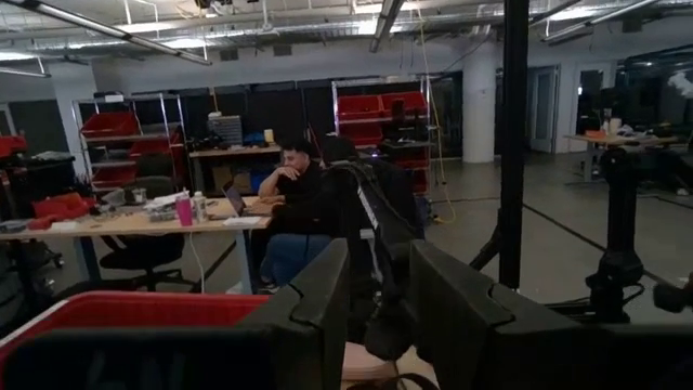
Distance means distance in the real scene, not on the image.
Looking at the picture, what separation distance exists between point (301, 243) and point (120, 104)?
415.7 centimetres

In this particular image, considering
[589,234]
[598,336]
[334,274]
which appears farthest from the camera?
[589,234]

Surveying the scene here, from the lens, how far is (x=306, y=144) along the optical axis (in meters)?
2.59

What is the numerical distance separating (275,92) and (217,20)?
3.646 feet

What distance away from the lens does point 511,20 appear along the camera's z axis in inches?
26.21

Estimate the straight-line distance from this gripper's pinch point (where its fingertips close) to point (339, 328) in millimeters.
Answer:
34

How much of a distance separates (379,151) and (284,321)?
13.207 ft

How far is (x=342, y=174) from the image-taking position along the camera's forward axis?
0.70 m

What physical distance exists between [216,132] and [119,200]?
2.34m

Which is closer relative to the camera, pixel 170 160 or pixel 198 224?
pixel 198 224

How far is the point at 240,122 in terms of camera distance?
15.469 feet

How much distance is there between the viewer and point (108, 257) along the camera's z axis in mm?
2606

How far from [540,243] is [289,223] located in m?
2.60

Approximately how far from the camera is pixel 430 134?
166.87 inches

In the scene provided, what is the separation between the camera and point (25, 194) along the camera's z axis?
7.715 feet

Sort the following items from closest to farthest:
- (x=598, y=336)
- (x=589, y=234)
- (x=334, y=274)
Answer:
(x=598, y=336)
(x=334, y=274)
(x=589, y=234)

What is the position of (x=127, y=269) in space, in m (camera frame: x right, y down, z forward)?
(-1.687, 0.541, 2.646)

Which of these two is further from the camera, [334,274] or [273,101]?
[273,101]

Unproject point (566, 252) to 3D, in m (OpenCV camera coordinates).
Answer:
(1.999, 0.503, 3.189)

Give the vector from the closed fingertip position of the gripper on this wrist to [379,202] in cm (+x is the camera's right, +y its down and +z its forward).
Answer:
(4.5, -1.2, 52.3)

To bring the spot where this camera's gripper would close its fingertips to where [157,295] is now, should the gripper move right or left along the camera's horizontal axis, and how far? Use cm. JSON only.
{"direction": "left", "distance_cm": 36.1}

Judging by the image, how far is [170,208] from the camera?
2194 millimetres

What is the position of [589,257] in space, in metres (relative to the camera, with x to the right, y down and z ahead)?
(2.122, 0.521, 3.060)

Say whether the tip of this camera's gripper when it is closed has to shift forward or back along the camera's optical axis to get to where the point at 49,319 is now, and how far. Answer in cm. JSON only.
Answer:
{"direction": "forward", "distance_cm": 45.3}

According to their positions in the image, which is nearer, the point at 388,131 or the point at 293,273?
the point at 293,273

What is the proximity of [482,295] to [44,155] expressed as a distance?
3.35 m

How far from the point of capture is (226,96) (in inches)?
186.53
